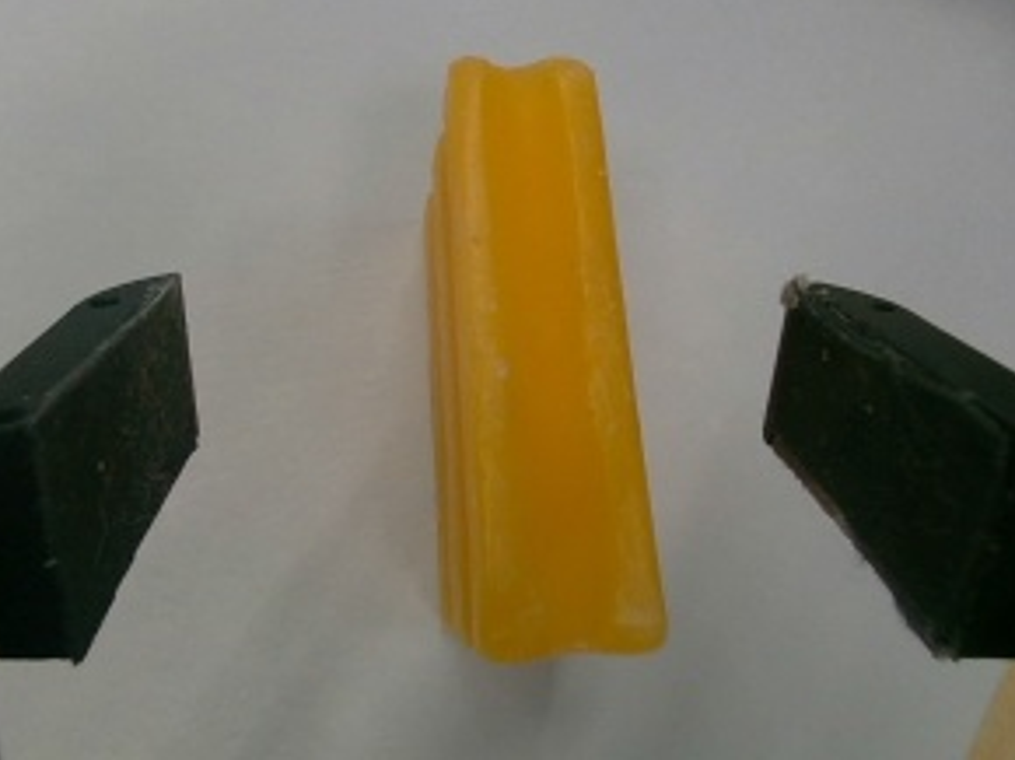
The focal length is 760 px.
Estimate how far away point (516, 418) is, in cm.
12.6
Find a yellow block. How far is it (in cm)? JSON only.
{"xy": [551, 569], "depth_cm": 12.1}
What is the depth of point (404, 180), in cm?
21.3
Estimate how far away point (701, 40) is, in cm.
23.4
